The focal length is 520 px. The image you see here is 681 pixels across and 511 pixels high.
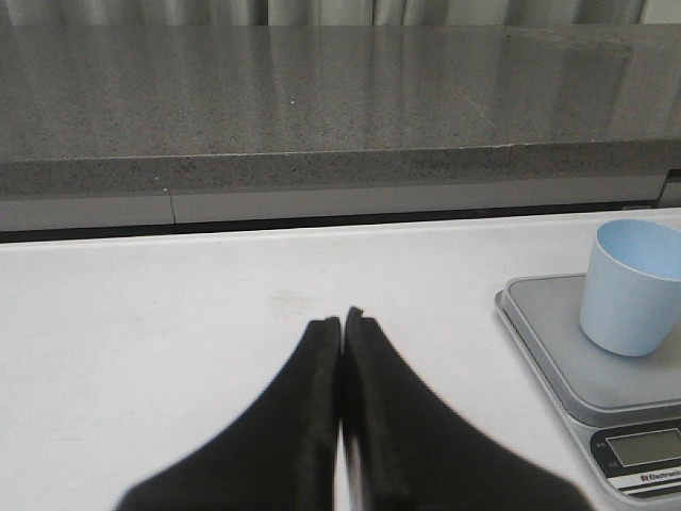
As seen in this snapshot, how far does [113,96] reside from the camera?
0.679 m

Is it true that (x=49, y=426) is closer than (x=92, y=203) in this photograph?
Yes

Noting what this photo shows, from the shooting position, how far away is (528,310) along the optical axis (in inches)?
17.15

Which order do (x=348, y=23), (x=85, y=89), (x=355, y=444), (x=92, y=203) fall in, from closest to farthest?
(x=355, y=444)
(x=92, y=203)
(x=85, y=89)
(x=348, y=23)

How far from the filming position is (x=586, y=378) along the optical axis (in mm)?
374

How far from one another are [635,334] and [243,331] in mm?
309

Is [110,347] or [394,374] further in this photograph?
[110,347]

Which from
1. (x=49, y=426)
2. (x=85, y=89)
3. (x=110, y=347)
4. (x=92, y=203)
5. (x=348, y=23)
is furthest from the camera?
(x=348, y=23)

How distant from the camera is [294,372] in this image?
3.72 inches

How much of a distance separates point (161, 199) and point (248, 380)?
24.6cm

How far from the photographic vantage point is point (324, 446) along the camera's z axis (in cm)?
7.4

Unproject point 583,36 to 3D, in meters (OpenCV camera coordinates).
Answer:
(0.472, -0.380, 1.025)

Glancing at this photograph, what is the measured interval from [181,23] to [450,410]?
1118 millimetres

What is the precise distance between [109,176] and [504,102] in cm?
49.1

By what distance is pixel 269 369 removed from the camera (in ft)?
1.392

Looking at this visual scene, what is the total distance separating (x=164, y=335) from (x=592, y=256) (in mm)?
350

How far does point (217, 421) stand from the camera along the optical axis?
0.384m

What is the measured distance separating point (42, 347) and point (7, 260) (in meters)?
0.150

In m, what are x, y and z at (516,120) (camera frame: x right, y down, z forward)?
(0.212, -0.135, 0.636)

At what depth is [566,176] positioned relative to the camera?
2.028 ft

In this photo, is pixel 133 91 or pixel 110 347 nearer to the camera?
pixel 110 347

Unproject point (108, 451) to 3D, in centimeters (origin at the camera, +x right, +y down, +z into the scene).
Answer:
(-16.0, 15.1, 36.1)

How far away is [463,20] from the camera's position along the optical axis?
1137mm
